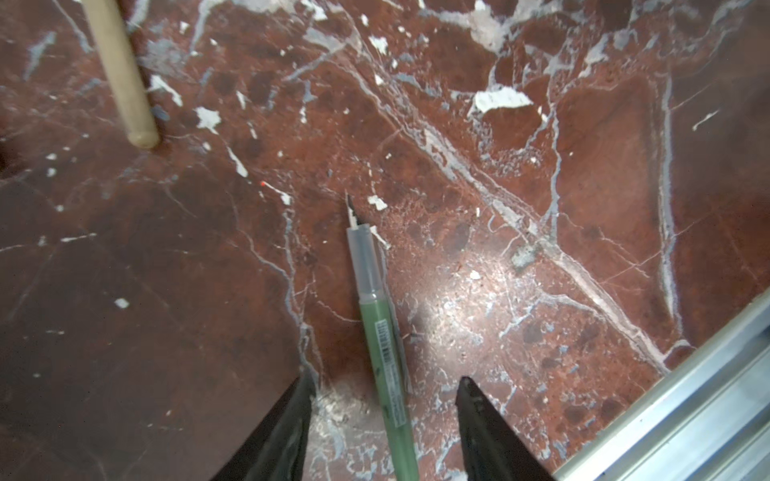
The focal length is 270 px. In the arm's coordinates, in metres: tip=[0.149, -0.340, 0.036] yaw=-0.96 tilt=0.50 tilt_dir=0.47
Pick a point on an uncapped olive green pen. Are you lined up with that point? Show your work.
Uncapped olive green pen: pixel (381, 346)
Spot straight below the gripper: (376, 363)
Gap right in the image ~ 0.002 m
Gap up in the image ~ 0.007 m
Image right, in the arm's axes = (cos(yaw), sin(yaw)) = (cos(-0.96), sin(-0.96)) = (0.574, -0.819)
Image up, in the arm's axes = (-sin(yaw), cos(yaw)) = (0.819, 0.574)
Move = gap right * image right + gap up * image up = 0.002 * (0.574, -0.819) + 0.007 * (0.819, 0.574) = (0.007, 0.002) m
Goal = tip + move = (0.149, -0.340) + (0.007, 0.002) = (0.156, -0.338) m
Distance to move = sqrt(0.007**2 + 0.002**2) = 0.007 m
Lined up (within 0.02 m)? 0.007 < 0.02, so yes
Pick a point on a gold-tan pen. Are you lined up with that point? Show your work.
Gold-tan pen: pixel (120, 70)
Spot straight below the gripper: (376, 363)
Gap right in the image ~ -0.103 m
Gap up in the image ~ 0.115 m
Image right, in the arm's axes = (cos(yaw), sin(yaw)) = (cos(-0.96), sin(-0.96)) = (0.574, -0.819)
Image up, in the arm's axes = (-sin(yaw), cos(yaw)) = (0.819, 0.574)
Move = gap right * image right + gap up * image up = -0.103 * (0.574, -0.819) + 0.115 * (0.819, 0.574) = (0.035, 0.150) m
Goal = tip + move = (0.149, -0.340) + (0.035, 0.150) = (0.184, -0.190) m
Distance to move = sqrt(0.035**2 + 0.150**2) = 0.154 m
Lined up (within 0.02 m)? 0.154 >= 0.02, so no
